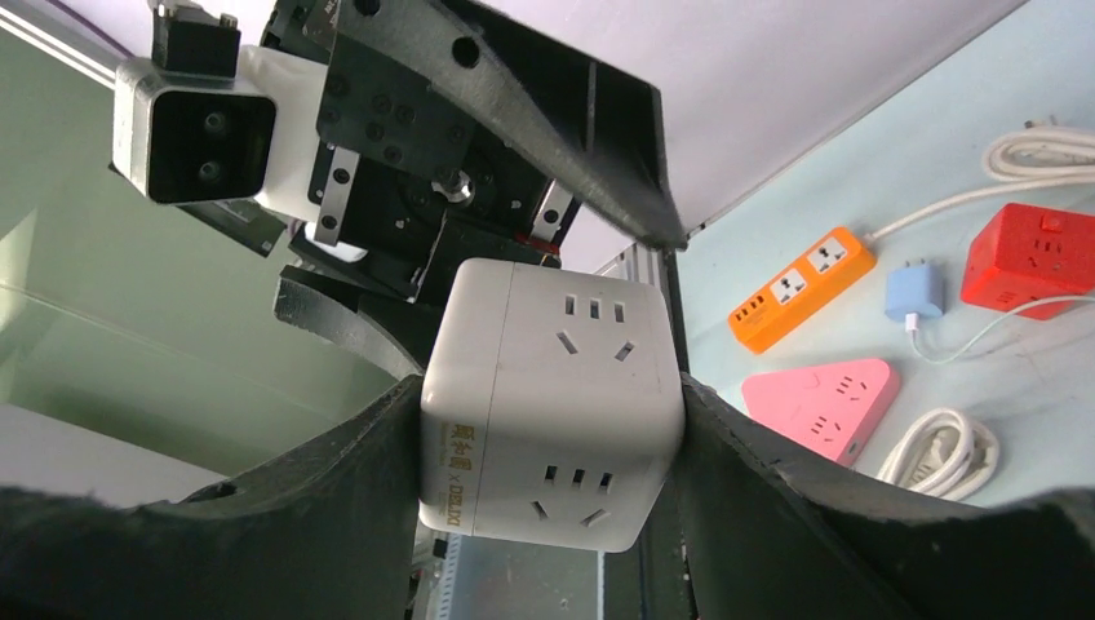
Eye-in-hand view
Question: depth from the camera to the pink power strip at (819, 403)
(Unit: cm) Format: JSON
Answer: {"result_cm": 49.9}

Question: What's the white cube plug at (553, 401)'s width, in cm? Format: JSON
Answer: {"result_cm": 5.3}

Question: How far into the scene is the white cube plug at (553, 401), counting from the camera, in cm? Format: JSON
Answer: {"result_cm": 11.4}

